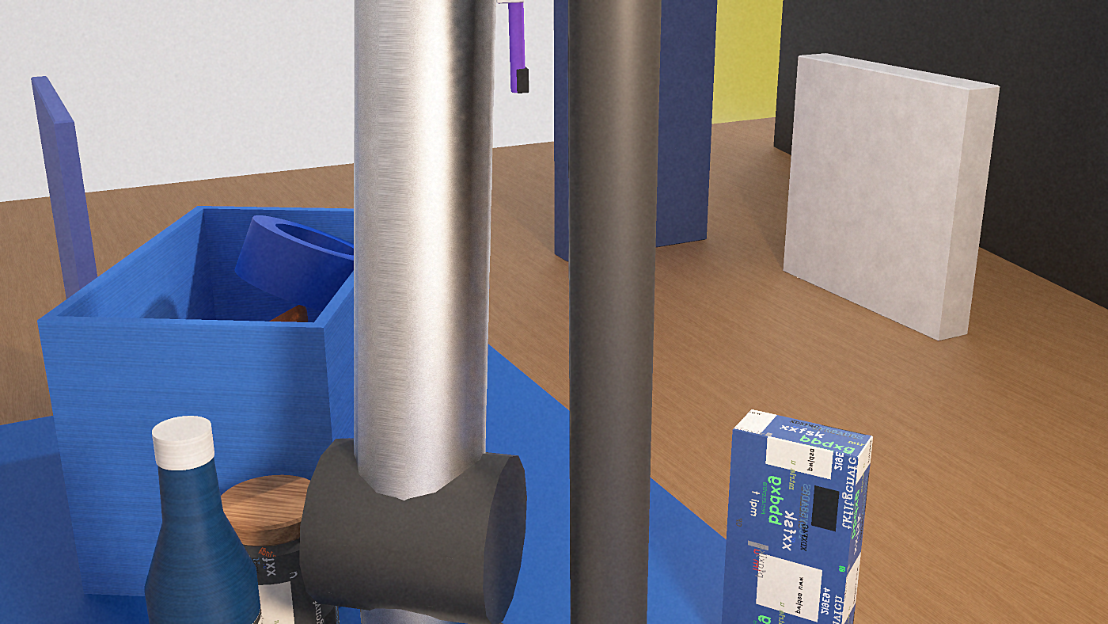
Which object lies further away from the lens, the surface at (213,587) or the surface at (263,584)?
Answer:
The surface at (263,584)
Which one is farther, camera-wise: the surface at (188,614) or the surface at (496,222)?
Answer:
The surface at (496,222)
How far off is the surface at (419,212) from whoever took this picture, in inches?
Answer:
24.5 inches
